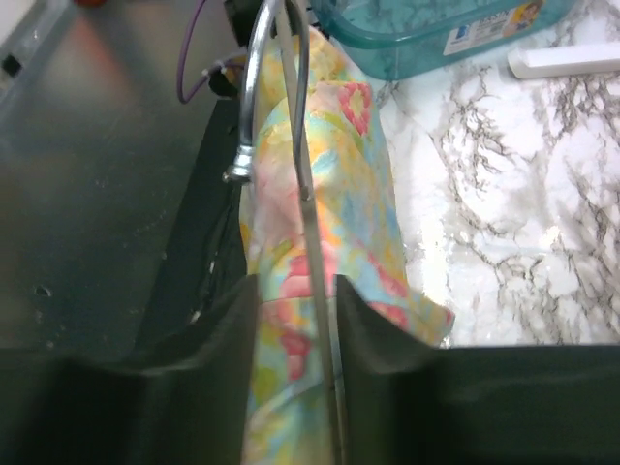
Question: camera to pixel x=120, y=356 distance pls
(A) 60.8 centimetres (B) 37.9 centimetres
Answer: (B) 37.9 centimetres

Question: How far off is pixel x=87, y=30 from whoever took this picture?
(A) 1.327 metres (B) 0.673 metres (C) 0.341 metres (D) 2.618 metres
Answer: (B) 0.673 metres

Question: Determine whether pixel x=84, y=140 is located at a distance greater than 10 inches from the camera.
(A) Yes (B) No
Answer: (A) Yes

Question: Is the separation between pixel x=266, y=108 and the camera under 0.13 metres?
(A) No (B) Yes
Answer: (A) No

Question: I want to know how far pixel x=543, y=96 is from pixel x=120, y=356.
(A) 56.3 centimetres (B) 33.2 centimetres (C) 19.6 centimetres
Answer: (A) 56.3 centimetres

